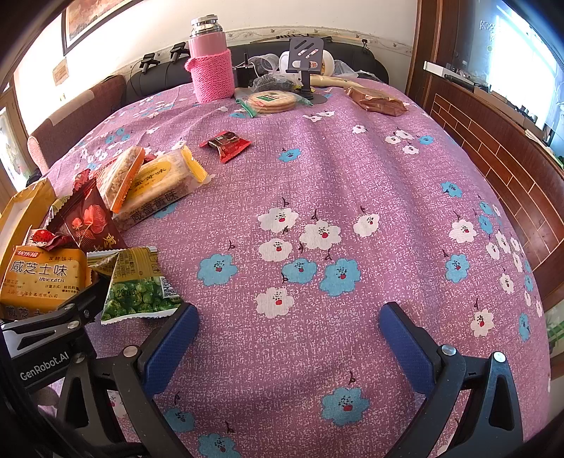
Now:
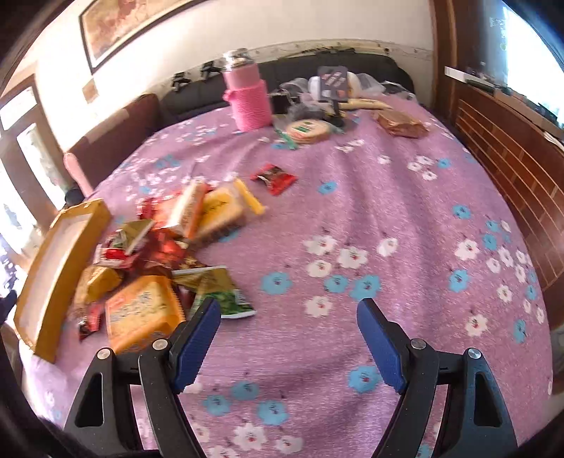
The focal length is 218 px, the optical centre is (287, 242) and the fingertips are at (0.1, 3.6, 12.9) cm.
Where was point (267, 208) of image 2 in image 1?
[214, 177]
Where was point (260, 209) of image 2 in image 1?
[205, 178]
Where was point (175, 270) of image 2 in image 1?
[91, 252]
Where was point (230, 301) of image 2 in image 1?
[151, 293]
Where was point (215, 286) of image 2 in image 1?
[132, 271]
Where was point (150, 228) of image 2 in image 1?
[80, 203]
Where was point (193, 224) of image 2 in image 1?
[121, 194]
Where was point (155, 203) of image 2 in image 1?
[91, 175]
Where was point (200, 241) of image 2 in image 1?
[131, 217]
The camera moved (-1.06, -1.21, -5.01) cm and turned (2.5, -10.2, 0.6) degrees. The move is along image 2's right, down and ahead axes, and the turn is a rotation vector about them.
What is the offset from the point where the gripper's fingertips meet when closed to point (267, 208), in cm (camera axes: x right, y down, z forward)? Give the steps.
Match in image 1: (214, 177)
Lens distortion: too large to triangulate
Depth ≈ 24.7 cm
Right of the camera = (x - centre x) * depth / focal length = (267 - 287) * 24.7 / 218 = -2.3 cm
Down from the camera = (y - centre y) * depth / focal length = (208 - 242) * 24.7 / 218 = -3.9 cm
Offset = (right, down, depth) - fingertips = (-2.3, -3.9, 24.7) - (0.1, 3.6, 12.9) = (-2.4, -7.5, 11.8) cm
Between the fingers? no
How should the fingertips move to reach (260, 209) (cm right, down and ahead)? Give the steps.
Match in image 1: (205, 178)
Lens distortion: too large to triangulate
Depth ≈ 22.7 cm
Right of the camera = (x - centre x) * depth / focal length = (260 - 287) * 22.7 / 218 = -2.8 cm
Down from the camera = (y - centre y) * depth / focal length = (209 - 242) * 22.7 / 218 = -3.4 cm
Offset = (right, down, depth) - fingertips = (-2.8, -3.4, 22.7) - (0.1, 3.6, 12.9) = (-2.9, -7.0, 9.8) cm
Between the fingers? no
